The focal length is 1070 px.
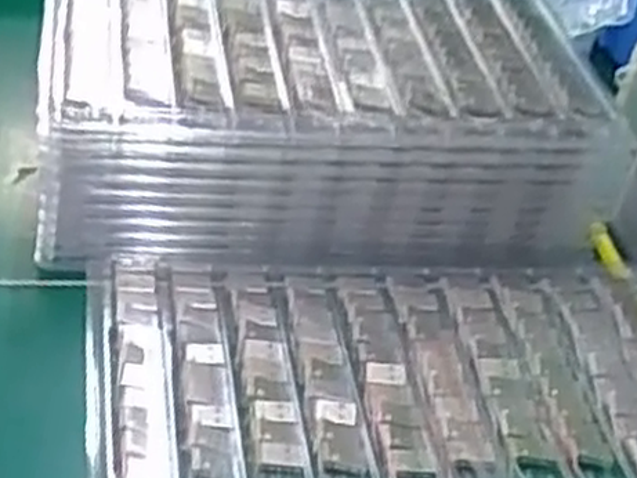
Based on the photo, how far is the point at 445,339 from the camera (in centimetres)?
53.1

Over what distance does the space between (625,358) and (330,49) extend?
220mm

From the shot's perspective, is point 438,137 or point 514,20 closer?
point 438,137

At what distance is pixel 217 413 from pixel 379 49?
22.9cm

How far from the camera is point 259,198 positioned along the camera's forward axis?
1.776 feet

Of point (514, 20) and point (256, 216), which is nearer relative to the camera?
point (256, 216)

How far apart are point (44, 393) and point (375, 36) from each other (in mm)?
264

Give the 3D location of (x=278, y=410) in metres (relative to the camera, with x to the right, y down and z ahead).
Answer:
(-0.018, 0.076, 0.474)

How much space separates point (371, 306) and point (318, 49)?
14.1 cm

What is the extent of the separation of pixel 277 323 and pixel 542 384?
12.8cm

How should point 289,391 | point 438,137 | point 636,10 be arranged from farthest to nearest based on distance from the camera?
point 636,10, point 438,137, point 289,391

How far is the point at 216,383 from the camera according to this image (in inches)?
19.02

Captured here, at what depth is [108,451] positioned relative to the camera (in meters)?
0.45

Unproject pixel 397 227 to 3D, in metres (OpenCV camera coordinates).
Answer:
(0.041, -0.006, 0.569)

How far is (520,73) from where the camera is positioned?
0.58 m

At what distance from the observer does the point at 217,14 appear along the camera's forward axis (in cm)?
57.9

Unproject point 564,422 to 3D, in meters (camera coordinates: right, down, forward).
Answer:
(0.111, 0.083, 0.491)

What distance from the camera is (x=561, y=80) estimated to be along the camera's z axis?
56.8cm

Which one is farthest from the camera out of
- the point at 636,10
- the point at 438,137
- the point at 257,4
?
the point at 636,10

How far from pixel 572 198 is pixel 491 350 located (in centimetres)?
9.9

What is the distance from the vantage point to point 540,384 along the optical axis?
507 millimetres

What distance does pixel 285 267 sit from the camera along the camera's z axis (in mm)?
553

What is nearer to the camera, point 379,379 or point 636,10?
point 379,379
